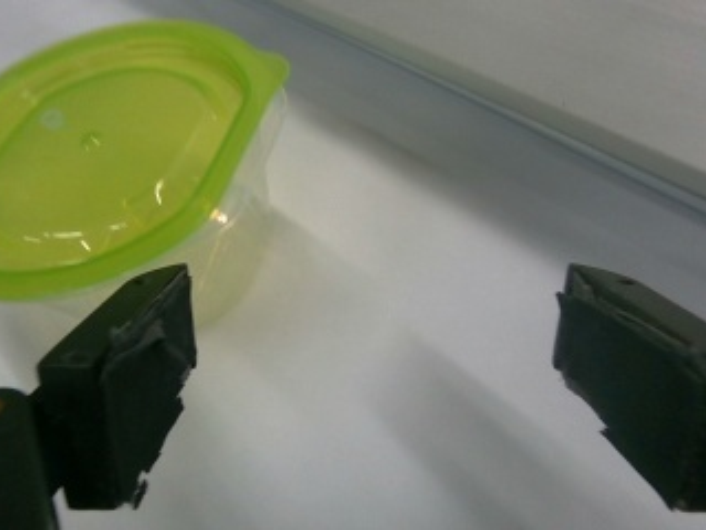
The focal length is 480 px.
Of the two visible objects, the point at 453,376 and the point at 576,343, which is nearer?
the point at 576,343

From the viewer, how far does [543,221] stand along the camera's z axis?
0.554ft

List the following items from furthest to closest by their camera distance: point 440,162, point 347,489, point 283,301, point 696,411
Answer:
point 440,162 → point 283,301 → point 347,489 → point 696,411

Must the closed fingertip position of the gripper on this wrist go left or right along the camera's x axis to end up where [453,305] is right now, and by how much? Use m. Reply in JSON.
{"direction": "right", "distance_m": 0.028}

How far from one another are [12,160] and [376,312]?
121 mm

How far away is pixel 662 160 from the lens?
0.159m

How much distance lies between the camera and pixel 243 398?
151 mm

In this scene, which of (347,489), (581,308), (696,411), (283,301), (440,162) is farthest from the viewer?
(440,162)

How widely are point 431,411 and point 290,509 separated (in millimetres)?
48

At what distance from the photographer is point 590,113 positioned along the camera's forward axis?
0.560 ft

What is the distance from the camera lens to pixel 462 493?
128 mm

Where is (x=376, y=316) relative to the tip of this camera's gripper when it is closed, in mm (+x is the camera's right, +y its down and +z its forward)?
(3, 9, 47)

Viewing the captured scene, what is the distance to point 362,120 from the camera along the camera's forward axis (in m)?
0.208

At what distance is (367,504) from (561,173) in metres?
0.132

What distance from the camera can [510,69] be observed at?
0.188 meters

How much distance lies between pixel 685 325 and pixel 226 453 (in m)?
0.121

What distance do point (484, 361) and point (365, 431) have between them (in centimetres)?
4.2

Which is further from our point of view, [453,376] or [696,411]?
[453,376]

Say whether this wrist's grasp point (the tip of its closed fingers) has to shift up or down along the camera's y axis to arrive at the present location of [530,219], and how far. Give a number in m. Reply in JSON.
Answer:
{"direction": "up", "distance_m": 0.024}

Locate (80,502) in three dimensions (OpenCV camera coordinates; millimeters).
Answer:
(-39, 34, 67)

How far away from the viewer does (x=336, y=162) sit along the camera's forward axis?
0.198m

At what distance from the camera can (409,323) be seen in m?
0.156

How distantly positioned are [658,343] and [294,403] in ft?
0.339

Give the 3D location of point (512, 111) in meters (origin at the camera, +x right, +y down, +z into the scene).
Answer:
(0.062, -0.060, 0.190)

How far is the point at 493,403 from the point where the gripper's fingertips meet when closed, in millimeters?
55

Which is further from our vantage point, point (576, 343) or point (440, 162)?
point (440, 162)

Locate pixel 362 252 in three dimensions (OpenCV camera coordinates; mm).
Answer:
(3, -4, 173)
